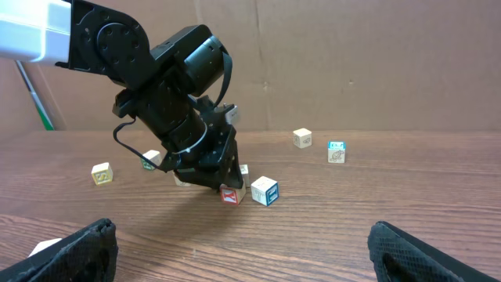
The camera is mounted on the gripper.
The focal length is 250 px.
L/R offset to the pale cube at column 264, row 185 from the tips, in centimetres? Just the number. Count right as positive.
2.4
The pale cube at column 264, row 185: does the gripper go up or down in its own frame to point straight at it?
down
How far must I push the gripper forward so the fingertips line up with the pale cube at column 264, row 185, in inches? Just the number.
10.0
